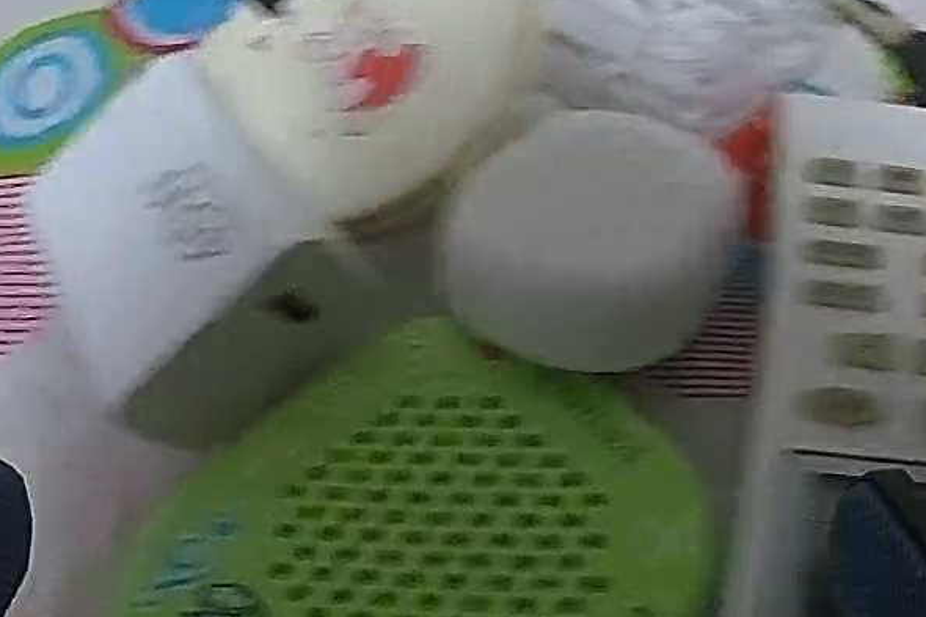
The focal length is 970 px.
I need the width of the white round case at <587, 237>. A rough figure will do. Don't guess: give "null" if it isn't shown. ~5 centimetres.
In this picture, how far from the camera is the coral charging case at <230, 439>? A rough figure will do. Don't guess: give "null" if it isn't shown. null
